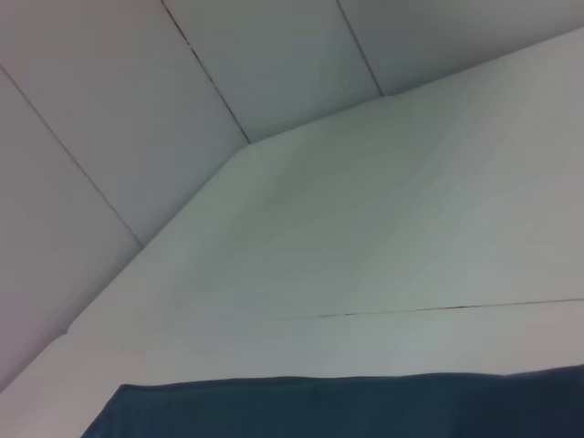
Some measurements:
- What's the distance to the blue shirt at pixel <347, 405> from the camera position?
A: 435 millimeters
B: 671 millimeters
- A: 435 millimeters
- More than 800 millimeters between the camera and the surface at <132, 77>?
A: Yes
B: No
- A: Yes
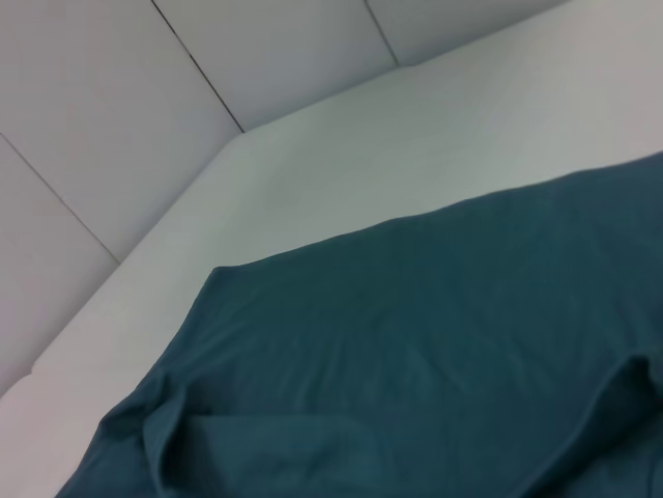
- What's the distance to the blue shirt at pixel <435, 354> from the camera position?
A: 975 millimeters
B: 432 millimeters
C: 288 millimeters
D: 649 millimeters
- B: 432 millimeters
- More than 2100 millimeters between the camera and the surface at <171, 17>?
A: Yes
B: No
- B: No
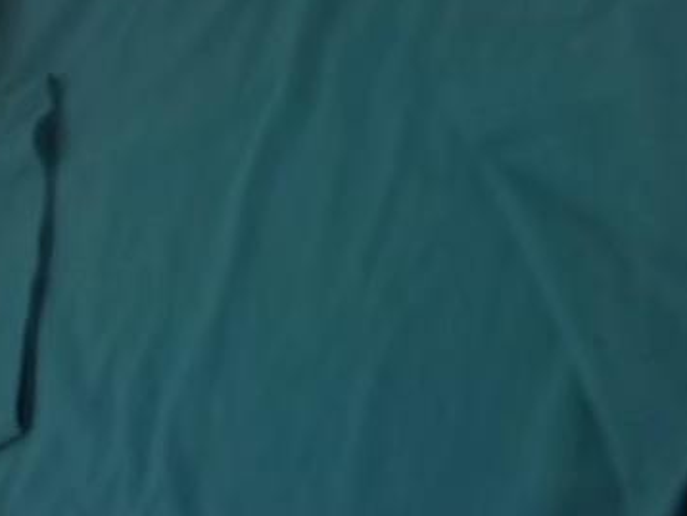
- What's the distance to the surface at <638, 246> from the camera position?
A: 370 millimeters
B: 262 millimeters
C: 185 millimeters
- B: 262 millimeters
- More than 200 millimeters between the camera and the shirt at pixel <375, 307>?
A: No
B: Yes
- B: Yes
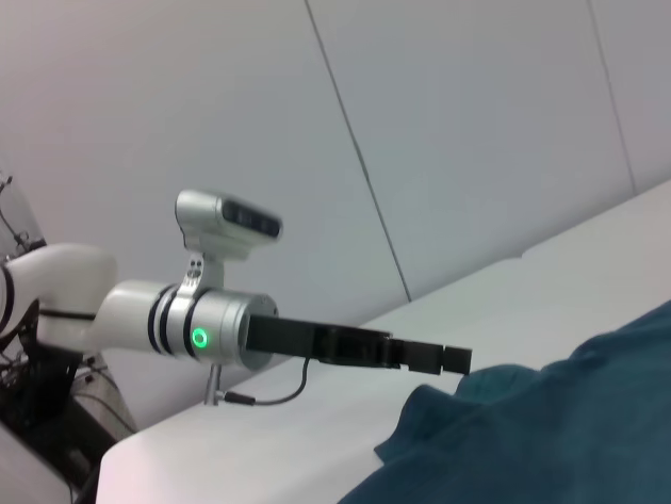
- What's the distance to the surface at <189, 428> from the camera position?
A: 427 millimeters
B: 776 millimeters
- B: 776 millimeters
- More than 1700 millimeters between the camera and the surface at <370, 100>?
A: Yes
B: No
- B: No
